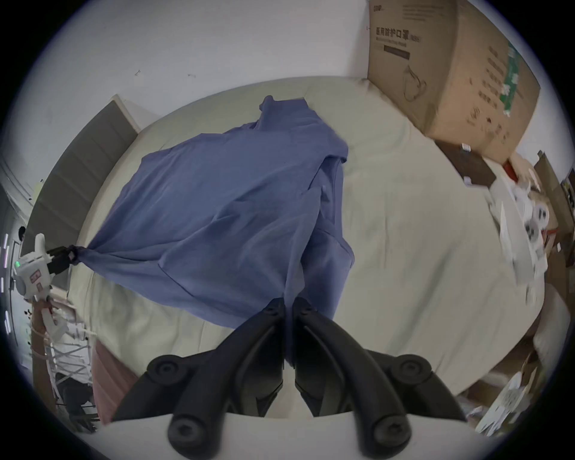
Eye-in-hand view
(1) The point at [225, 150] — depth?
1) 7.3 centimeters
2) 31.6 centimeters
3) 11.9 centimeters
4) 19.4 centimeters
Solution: 2
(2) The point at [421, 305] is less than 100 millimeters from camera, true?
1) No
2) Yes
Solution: 1
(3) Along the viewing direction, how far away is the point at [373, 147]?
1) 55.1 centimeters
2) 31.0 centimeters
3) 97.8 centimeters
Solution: 2
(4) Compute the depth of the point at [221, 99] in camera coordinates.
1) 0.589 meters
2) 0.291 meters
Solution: 1
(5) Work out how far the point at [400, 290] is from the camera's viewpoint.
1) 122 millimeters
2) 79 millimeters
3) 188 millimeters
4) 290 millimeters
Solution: 3
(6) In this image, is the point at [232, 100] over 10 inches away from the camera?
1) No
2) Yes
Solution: 2
